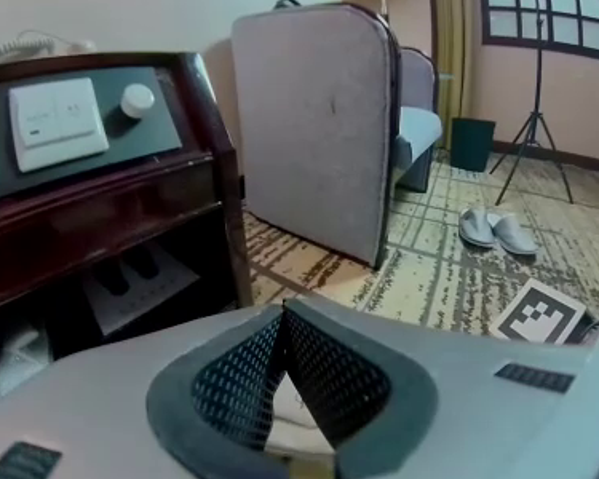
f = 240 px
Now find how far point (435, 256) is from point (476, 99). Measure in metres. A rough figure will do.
1.84
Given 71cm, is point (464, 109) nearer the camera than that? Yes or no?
no
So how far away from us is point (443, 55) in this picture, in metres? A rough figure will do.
1.41
